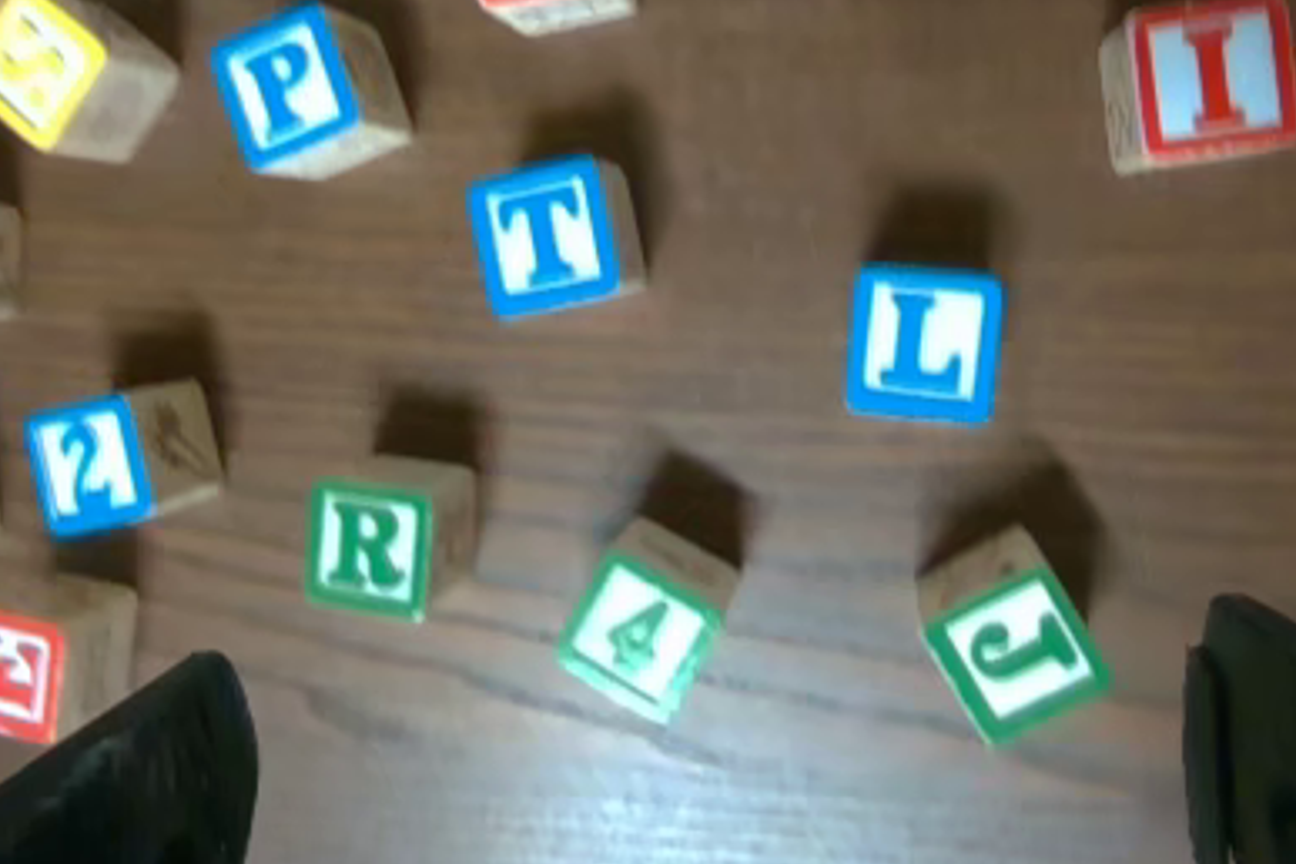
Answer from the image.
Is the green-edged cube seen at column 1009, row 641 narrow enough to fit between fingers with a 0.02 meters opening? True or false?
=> False.
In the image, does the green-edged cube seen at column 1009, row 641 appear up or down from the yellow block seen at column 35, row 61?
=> down
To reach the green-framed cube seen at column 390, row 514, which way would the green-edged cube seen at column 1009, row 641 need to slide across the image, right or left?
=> left
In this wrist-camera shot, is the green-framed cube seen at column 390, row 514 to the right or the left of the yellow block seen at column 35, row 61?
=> right
